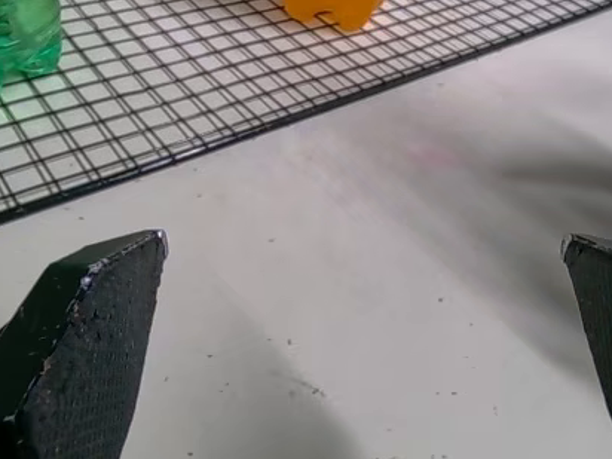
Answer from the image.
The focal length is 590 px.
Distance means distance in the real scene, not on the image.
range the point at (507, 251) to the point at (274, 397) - 4 inches.
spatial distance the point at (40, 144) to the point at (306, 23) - 5 inches.
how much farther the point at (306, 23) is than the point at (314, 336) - 5 inches.
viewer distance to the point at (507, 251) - 7 inches.
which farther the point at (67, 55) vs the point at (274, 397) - The point at (67, 55).
